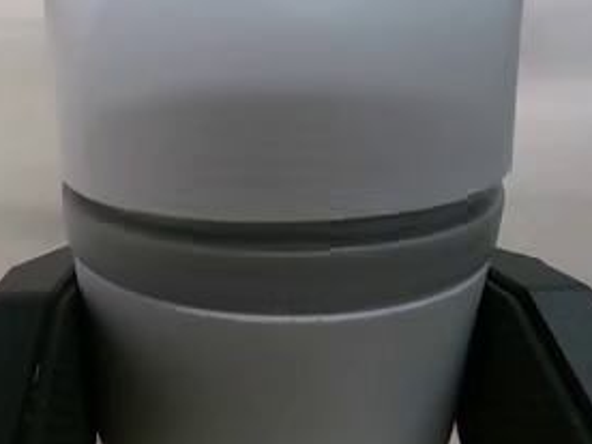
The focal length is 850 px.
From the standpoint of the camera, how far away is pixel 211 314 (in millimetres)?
70

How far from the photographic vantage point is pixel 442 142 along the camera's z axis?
69 mm

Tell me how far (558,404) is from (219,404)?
0.092 ft

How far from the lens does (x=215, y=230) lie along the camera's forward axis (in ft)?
0.223

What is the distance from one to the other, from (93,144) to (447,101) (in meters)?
0.029

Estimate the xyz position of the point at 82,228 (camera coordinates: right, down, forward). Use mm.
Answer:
(-19, 1, 74)

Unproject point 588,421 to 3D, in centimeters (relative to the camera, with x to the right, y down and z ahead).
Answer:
(2.2, 1.5, 6.7)

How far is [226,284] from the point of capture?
6.9 centimetres

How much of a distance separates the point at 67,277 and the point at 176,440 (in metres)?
0.018

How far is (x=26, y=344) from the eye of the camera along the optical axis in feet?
0.228

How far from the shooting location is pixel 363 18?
0.066 m

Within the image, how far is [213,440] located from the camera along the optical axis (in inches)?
3.06

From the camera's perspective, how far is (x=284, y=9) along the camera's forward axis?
0.065 meters

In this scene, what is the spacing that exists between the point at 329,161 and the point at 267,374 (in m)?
0.019

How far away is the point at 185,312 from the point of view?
0.232 ft

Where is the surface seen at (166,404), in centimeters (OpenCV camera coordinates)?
(-1.2, 1.7, 7.7)
